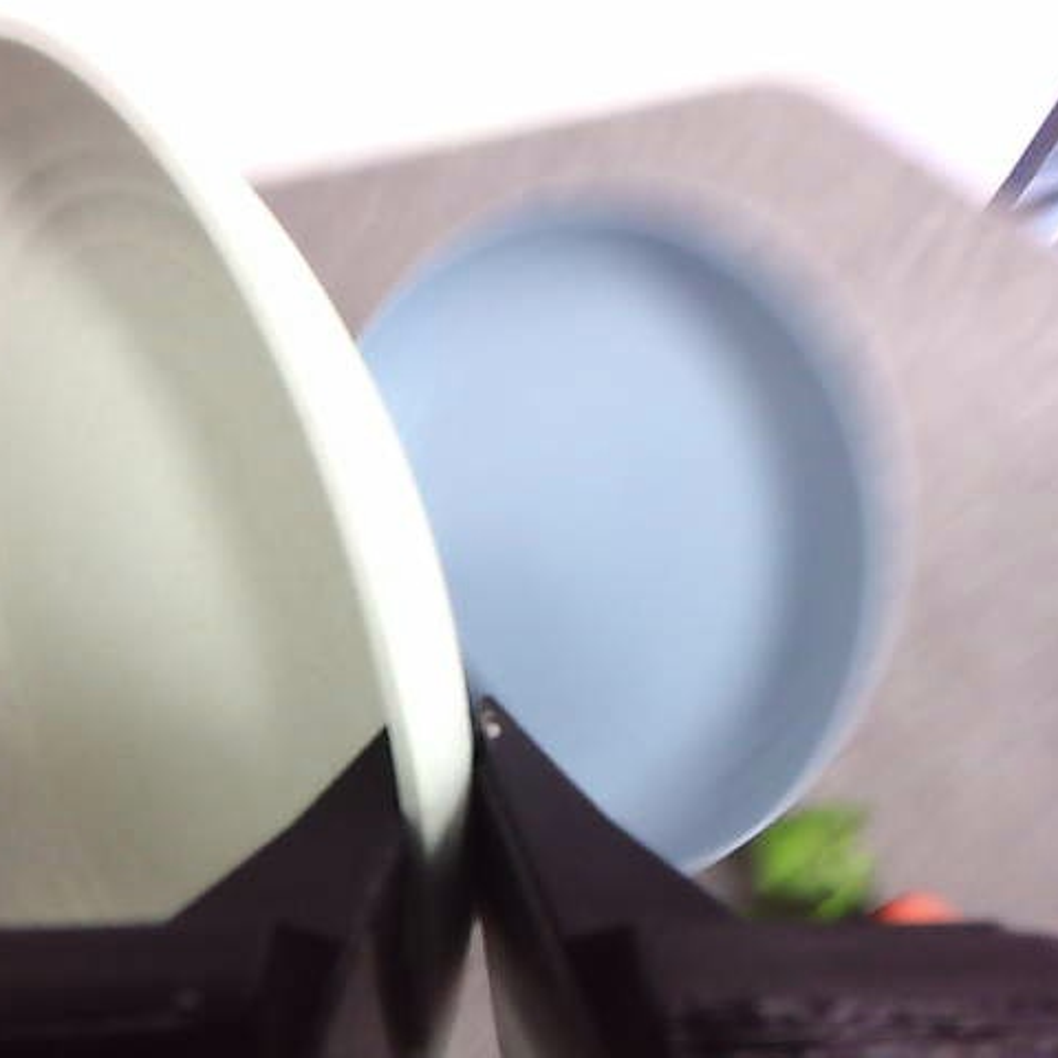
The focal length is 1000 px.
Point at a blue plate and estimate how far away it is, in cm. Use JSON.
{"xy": [633, 435], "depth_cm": 31.5}
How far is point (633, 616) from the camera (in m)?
0.314
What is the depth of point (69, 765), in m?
0.215
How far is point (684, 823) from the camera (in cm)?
29.1
